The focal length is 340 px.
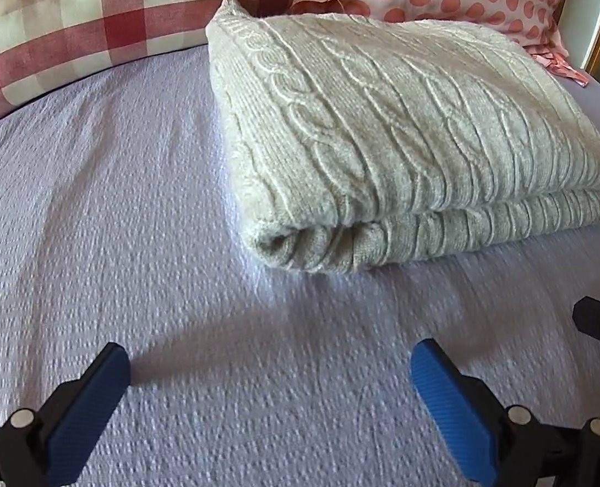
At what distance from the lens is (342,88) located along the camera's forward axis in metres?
0.105

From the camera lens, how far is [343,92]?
4.11 inches

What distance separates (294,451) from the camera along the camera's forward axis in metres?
0.088

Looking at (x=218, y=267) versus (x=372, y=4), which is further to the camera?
(x=372, y=4)

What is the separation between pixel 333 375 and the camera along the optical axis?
0.336 feet

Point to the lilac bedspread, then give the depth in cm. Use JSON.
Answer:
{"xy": [109, 235], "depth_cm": 12.7}

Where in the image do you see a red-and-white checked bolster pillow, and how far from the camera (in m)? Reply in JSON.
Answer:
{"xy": [98, 4], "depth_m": 0.165}

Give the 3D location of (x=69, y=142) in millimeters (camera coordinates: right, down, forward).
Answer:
(-139, -64, 163)

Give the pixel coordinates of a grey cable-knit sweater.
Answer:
(401,131)

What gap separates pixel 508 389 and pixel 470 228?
0.066m

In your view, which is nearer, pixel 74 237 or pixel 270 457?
pixel 270 457

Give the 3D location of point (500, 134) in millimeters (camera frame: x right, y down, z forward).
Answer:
(76, -42, 106)

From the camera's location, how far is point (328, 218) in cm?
9.6

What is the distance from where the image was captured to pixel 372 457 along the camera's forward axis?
0.286 feet

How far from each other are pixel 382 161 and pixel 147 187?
0.107 meters

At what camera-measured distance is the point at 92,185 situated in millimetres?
145

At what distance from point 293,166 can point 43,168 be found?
0.528 feet

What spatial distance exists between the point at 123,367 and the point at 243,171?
0.246 feet

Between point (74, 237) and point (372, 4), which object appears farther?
point (372, 4)

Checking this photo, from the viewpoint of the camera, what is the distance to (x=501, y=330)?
0.114 meters
